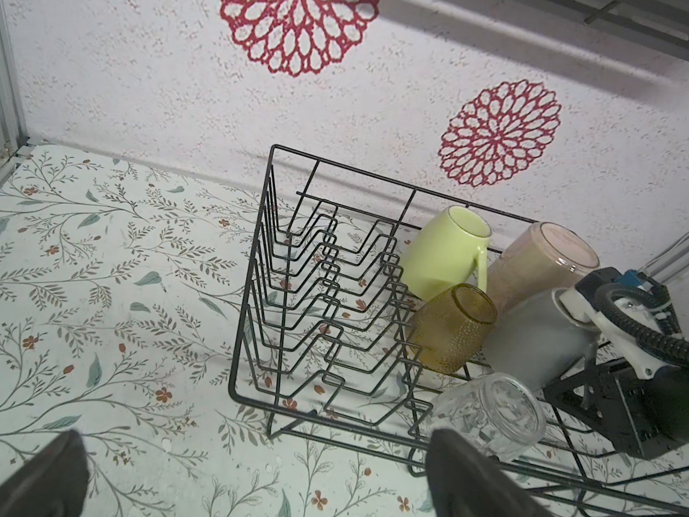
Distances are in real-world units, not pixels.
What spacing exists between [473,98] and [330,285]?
33.8cm

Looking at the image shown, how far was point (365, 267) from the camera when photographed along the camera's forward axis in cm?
56.6

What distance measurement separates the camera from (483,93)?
1.902 feet

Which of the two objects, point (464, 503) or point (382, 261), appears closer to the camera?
point (464, 503)

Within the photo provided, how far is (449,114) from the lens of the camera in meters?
0.594

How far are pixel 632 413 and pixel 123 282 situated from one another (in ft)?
1.628

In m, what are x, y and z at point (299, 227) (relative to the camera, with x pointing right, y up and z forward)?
(-0.075, 0.046, 0.565)

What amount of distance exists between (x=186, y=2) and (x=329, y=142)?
274 mm

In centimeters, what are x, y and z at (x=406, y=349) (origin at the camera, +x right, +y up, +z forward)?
(7.1, -10.6, 49.0)

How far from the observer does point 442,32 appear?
51.0cm

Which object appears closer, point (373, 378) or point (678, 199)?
point (373, 378)

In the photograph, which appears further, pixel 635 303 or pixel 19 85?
pixel 19 85

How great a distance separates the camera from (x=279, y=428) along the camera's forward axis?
0.350 metres

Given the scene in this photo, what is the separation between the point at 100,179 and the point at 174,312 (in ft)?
0.791

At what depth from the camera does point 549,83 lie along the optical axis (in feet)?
1.925

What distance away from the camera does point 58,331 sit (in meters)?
0.313

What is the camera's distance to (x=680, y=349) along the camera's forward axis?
13.82 inches

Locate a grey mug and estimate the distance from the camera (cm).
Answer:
(531, 337), 47.5 cm
